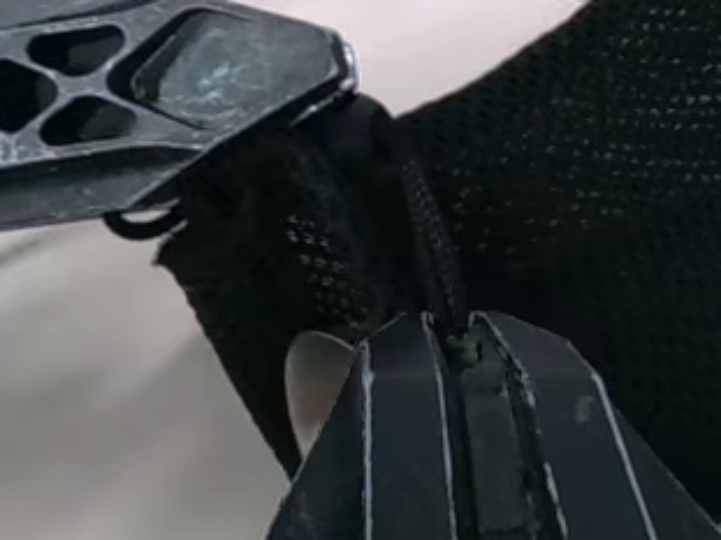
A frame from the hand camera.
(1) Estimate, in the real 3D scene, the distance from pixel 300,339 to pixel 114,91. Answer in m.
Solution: 0.04
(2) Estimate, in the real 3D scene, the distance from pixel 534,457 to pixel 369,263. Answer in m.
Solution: 0.04
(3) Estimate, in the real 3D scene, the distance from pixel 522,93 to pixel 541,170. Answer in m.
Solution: 0.02
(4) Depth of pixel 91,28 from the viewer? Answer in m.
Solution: 0.11
